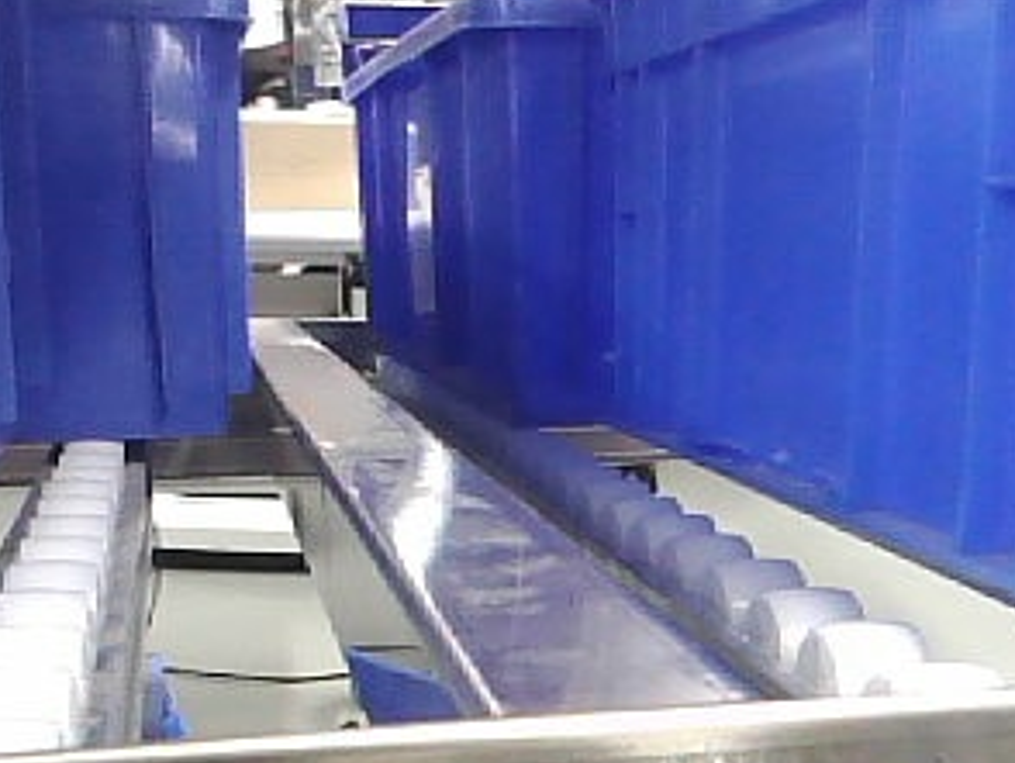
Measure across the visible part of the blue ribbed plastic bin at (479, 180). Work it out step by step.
Physical size ≈ 16.2 cm
Edge pixels: (469, 0), (493, 403)
Size in the image = √((493 − 469)² + (403 − 0)²) = 404 px
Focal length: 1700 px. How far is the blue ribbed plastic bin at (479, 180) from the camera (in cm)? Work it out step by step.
Depth = focal length × physical size ÷ size in the image = 1700 × 16.2 ÷ 404 = 68.2 cm
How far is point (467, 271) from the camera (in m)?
0.720
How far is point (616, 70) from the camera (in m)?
0.595
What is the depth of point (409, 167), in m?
0.814
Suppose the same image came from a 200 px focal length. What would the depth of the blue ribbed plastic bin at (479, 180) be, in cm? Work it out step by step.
Depth = focal length × physical size ÷ size in the image = 200 × 16.2 ÷ 404 = 8.0 cm
